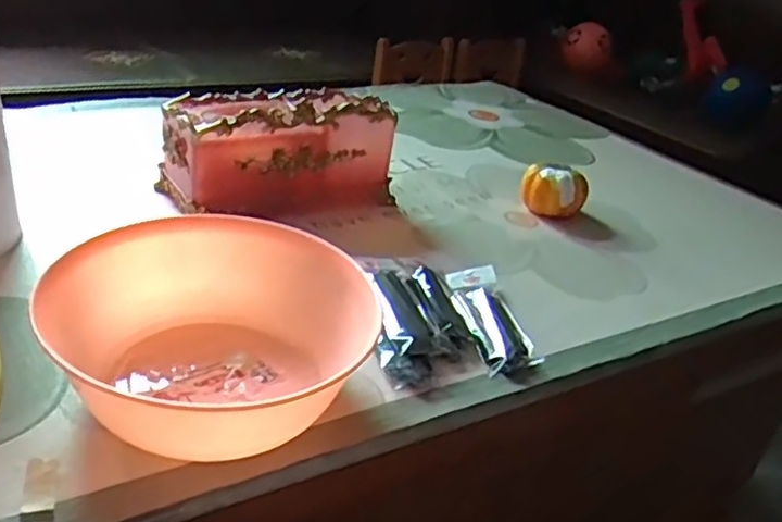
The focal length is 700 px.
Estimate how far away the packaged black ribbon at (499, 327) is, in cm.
66.3
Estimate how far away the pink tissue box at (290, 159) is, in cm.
85.0
